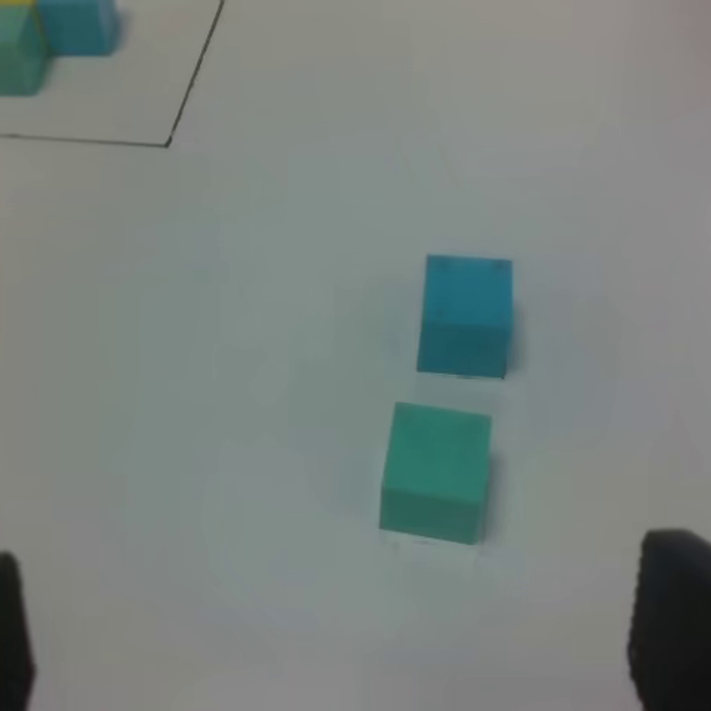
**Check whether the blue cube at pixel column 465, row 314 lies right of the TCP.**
yep

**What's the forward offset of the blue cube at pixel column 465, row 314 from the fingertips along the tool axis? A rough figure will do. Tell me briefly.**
276 mm.

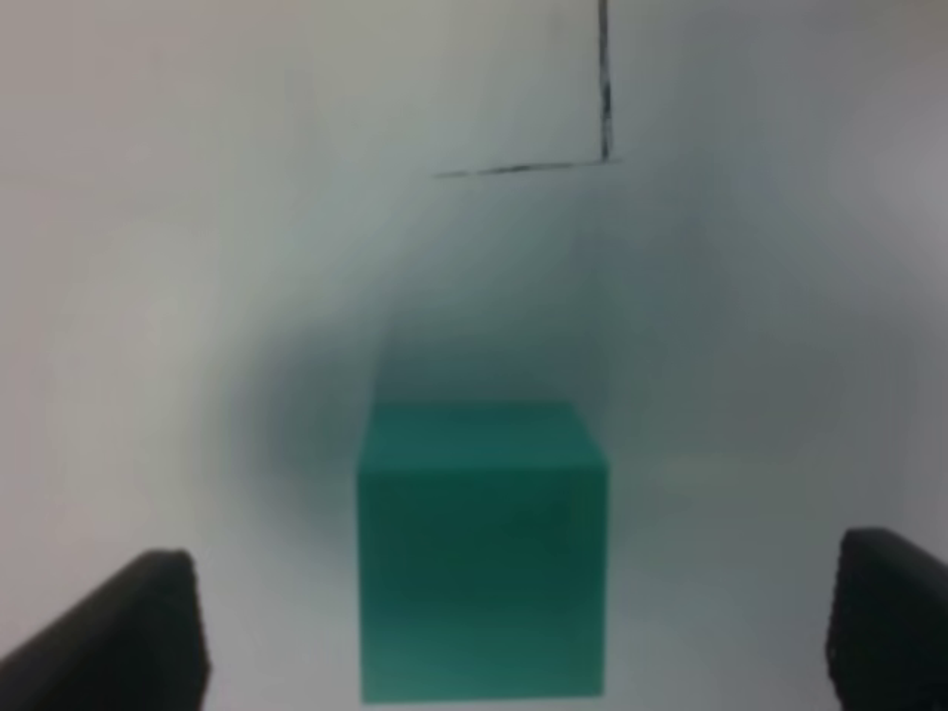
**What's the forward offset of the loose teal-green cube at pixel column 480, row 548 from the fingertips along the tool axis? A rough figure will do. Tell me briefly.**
17 mm.

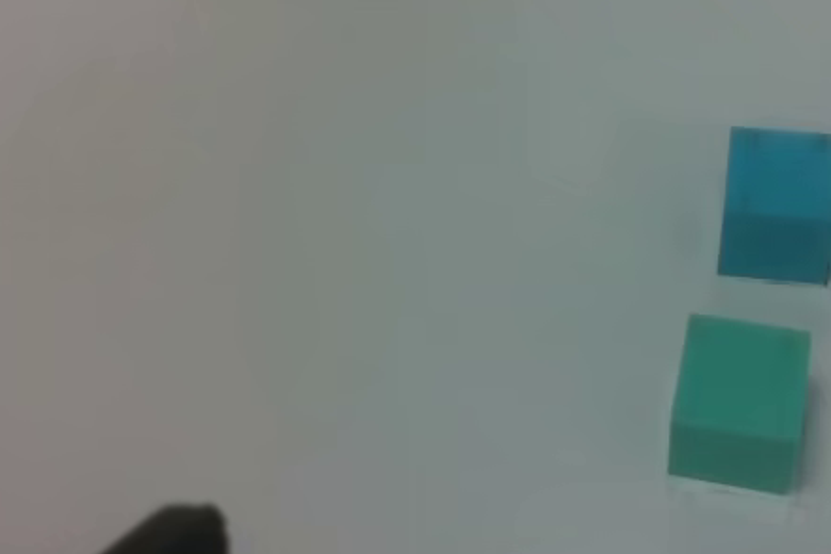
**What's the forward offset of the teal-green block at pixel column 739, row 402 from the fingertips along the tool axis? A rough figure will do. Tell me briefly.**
212 mm.

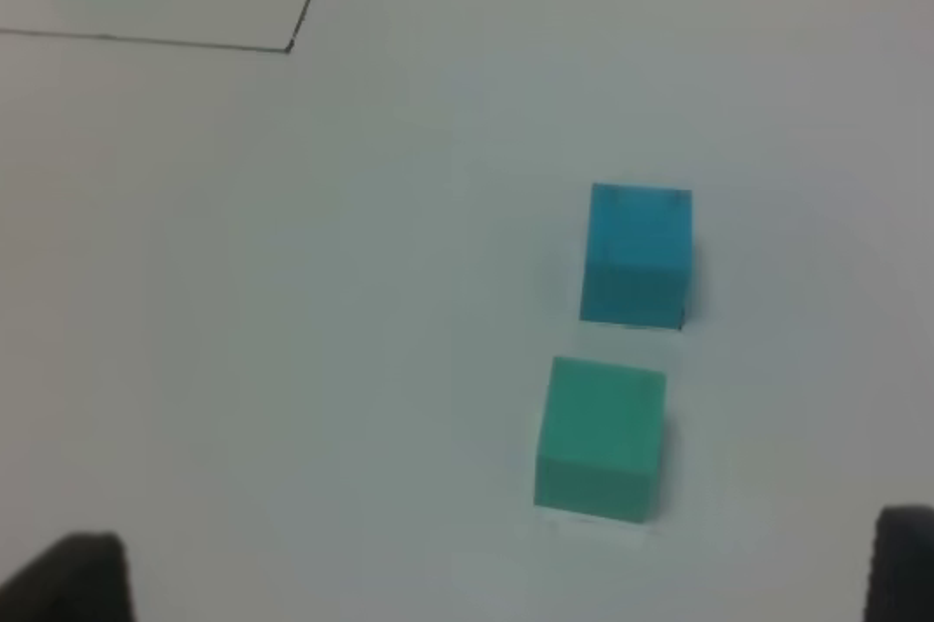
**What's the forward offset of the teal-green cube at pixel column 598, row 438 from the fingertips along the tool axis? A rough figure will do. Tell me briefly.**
212 mm.

